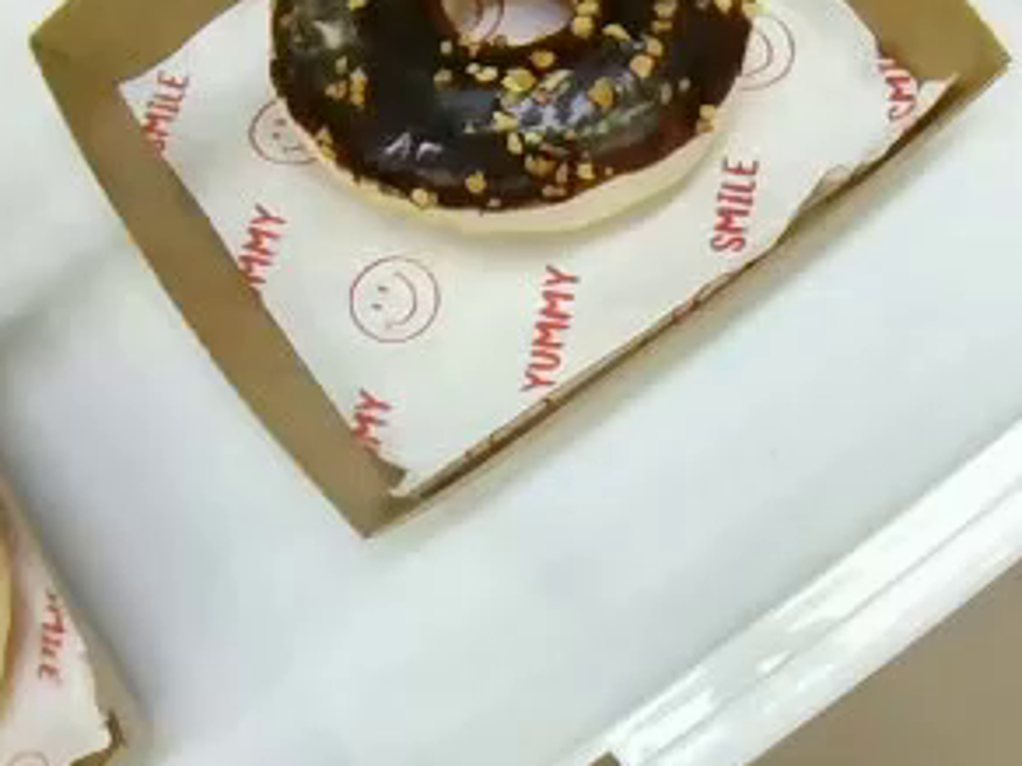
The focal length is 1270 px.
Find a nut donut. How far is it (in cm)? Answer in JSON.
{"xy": [498, 134], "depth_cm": 21.4}
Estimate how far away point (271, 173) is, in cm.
25.6
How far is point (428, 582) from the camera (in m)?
0.24
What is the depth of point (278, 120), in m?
0.26
